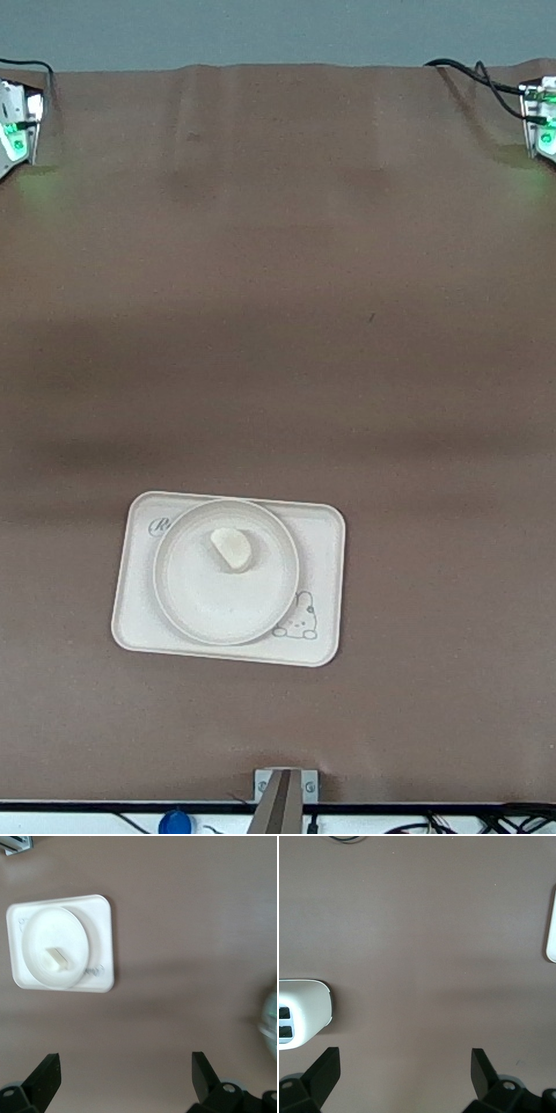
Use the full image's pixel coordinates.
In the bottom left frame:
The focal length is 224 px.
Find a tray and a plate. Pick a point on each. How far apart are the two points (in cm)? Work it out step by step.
Tray: pixel (102, 940), depth ~ 51.4 cm
Plate: pixel (64, 931), depth ~ 54.6 cm
Gap in the image plane ~ 10.1 cm
Depth gap = 54.6 - 51.4 = 3.2 cm
Total distance = sqrt(gap in the image plane**2 + depth gap**2) = sqrt(10.1**2 + 3.2**2) = 10.6 cm
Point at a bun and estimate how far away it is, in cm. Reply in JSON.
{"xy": [56, 958], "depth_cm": 53.9}
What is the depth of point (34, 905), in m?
0.567
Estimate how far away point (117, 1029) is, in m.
0.539
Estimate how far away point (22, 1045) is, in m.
0.657
